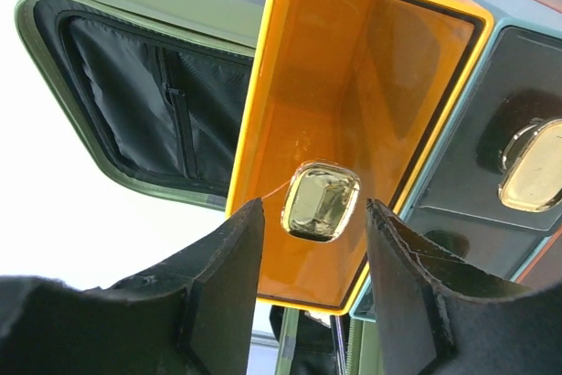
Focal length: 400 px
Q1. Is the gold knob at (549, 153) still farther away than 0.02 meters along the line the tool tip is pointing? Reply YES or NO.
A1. NO

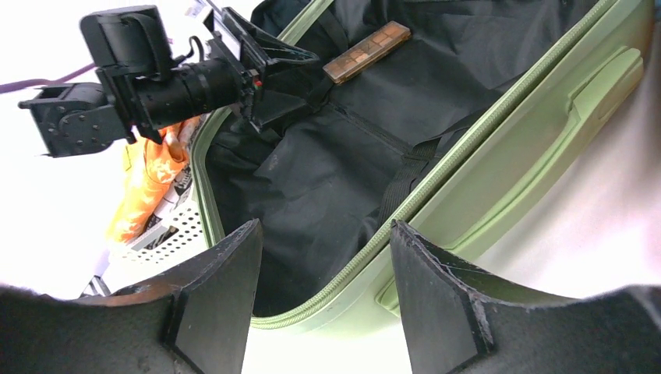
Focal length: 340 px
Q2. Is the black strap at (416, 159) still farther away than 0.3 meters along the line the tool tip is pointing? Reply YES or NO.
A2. NO

